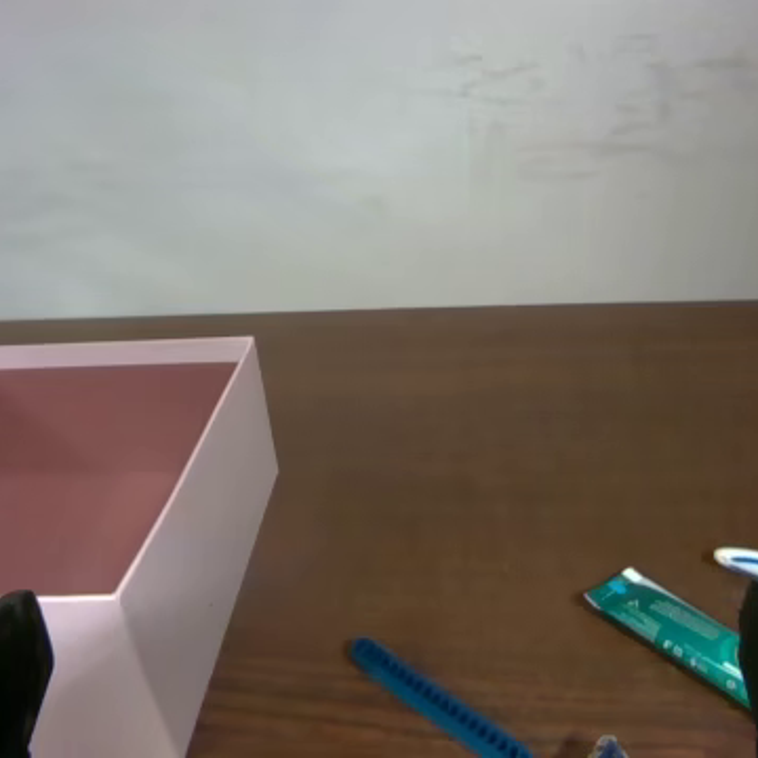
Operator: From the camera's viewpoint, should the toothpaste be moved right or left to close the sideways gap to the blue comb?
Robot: left
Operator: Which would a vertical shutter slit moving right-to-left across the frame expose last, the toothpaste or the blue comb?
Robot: the blue comb
